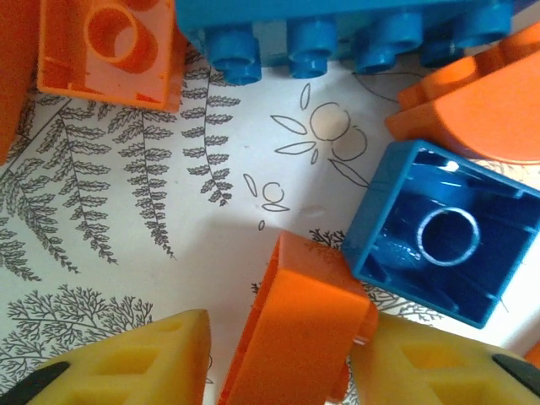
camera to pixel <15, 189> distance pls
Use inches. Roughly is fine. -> 4
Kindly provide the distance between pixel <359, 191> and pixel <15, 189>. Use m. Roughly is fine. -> 0.10
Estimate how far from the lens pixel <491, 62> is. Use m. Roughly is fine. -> 0.06
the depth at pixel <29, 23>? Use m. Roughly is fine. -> 0.08
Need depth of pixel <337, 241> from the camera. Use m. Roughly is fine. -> 0.09
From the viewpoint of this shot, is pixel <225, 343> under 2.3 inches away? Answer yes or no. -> No
